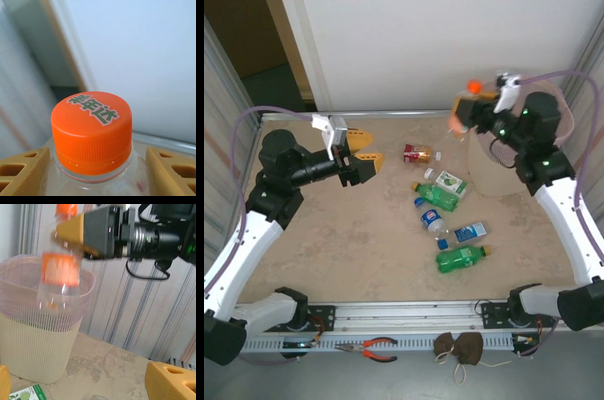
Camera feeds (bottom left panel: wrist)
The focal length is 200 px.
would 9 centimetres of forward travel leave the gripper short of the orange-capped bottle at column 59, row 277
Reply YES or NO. YES
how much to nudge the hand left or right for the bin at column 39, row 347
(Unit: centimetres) My estimate is 9.3 centimetres to the left.
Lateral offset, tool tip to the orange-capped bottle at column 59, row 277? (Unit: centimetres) Estimate: 2.3 centimetres to the left.
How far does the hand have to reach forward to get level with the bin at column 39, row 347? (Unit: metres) Roughly 0.323 metres.
